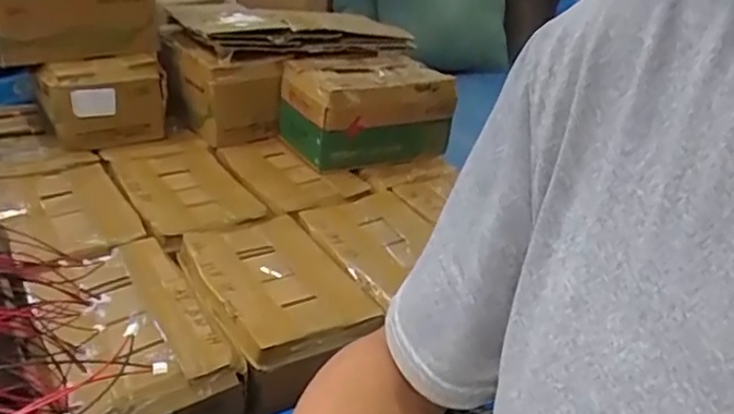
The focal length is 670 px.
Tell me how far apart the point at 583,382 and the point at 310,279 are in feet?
3.013

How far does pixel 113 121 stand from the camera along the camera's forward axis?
58.28 inches

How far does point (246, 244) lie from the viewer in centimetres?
121.1

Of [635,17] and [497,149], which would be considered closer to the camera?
[635,17]

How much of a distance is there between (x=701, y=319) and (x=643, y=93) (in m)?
0.084

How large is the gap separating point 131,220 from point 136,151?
0.305 m

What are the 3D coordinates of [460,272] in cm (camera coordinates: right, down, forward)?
(4.6, 3.3, 33.1)

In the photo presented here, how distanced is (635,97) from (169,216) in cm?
114.6

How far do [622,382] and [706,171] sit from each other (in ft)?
0.239

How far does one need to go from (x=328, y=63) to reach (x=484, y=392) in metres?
1.303

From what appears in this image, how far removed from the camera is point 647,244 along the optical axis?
221 millimetres

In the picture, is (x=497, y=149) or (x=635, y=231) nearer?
(x=635, y=231)

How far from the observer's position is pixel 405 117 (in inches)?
59.89

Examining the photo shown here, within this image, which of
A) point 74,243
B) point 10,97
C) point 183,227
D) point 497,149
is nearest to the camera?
point 497,149

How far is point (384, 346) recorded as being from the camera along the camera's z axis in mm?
389

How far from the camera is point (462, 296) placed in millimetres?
327

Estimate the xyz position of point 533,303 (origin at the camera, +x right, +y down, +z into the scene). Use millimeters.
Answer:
(68, 39, 274)

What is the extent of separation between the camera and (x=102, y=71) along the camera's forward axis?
4.721 feet

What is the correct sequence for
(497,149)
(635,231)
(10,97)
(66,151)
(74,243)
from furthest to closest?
1. (10,97)
2. (66,151)
3. (74,243)
4. (497,149)
5. (635,231)

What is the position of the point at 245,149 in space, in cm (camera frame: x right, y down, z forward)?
(-28.5, -13.4, 156.9)

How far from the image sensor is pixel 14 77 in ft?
6.116

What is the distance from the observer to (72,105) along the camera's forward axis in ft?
4.596

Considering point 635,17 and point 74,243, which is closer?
point 635,17
